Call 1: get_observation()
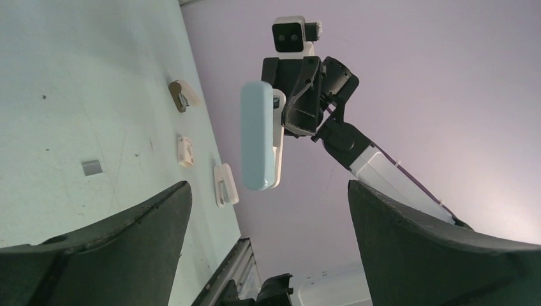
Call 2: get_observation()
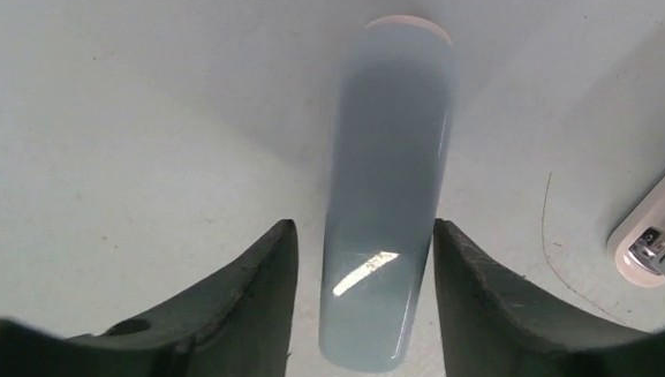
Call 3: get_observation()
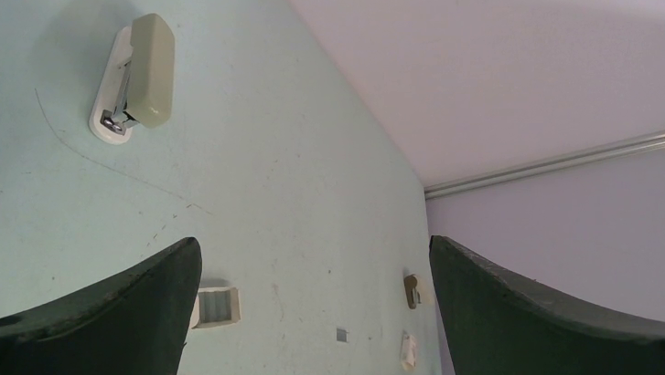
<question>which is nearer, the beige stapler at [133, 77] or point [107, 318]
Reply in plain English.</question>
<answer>Point [107, 318] is the nearer one.</answer>
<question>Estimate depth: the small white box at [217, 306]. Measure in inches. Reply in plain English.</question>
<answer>Roughly 13.4 inches from the viewpoint.</answer>
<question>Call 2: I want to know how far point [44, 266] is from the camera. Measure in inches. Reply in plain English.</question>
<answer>Around 7.1 inches.</answer>
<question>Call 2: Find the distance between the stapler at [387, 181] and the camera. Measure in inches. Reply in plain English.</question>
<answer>The camera is 4.9 inches from the stapler at [387, 181].</answer>
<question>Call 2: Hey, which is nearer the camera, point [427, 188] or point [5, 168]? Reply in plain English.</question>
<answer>That's point [427, 188].</answer>
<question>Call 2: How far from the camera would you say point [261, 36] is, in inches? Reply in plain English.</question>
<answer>I'd say 6.0 inches.</answer>
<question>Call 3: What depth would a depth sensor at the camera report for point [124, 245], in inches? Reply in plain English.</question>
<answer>Looks like 11.0 inches.</answer>
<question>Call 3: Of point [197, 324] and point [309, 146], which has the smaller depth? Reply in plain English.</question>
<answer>It's point [197, 324].</answer>
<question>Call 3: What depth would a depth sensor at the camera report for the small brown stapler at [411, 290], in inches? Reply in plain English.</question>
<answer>The depth is 30.2 inches.</answer>
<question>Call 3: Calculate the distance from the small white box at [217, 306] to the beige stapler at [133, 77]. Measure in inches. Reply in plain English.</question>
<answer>I get 7.8 inches.</answer>
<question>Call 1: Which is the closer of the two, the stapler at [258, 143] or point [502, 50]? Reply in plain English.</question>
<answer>The stapler at [258, 143] is closer.</answer>
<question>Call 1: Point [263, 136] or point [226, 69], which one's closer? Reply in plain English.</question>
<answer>Point [263, 136] is closer to the camera.</answer>
